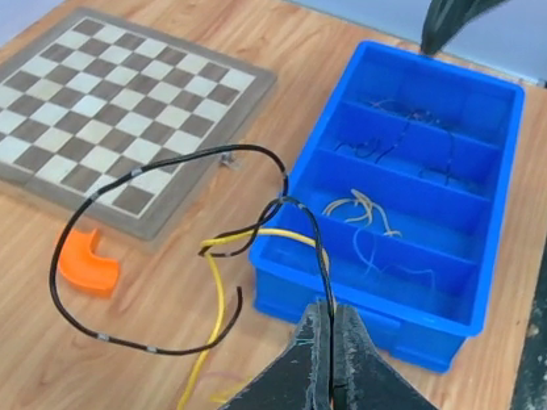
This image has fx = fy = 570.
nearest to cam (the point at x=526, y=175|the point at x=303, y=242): The point at x=303, y=242
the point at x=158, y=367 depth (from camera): 49.4 cm
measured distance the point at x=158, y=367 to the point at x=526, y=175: 47.4 cm
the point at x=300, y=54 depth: 79.3 cm
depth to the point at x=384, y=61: 67.3 cm
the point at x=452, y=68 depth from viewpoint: 65.3 cm
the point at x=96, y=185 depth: 59.3 cm
